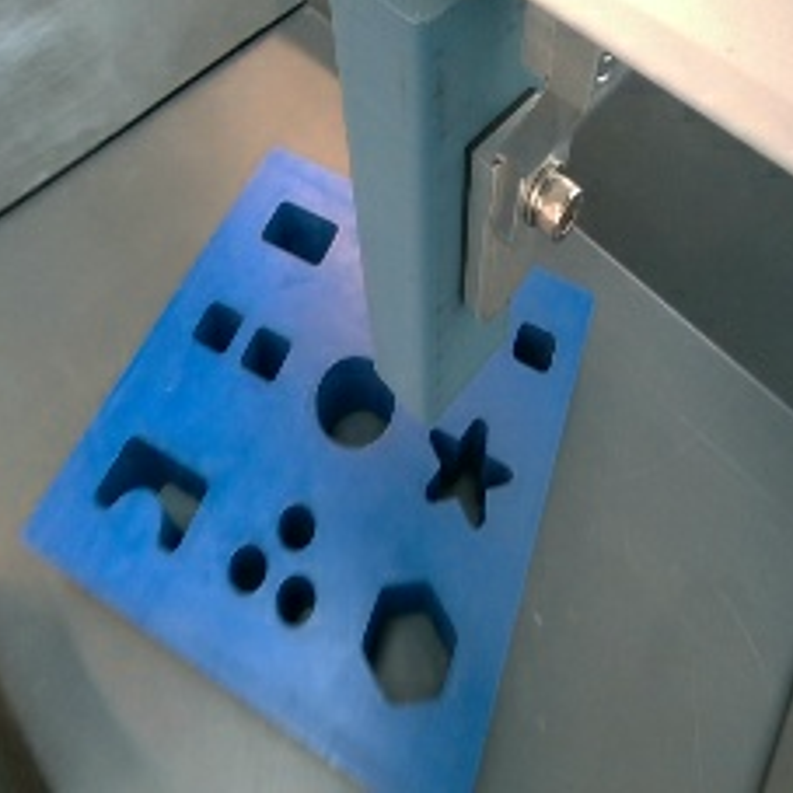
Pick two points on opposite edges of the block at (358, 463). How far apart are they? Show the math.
Physical span ≈ 22.4 cm
Opposite edges: (155, 332), (524, 571)
Apparent span = √((524 − 155)² + (571 − 332)²) = 440 px
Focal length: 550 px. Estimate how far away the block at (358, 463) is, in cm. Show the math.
Depth = focal length × physical span ÷ apparent span = 550 × 22.4 ÷ 440 = 28.0 cm
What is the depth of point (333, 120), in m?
0.46
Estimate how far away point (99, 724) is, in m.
0.27
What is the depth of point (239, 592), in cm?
25.6
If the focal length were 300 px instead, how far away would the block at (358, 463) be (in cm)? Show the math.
Depth = focal length × physical span ÷ apparent span = 300 × 22.4 ÷ 440 = 15.3 cm
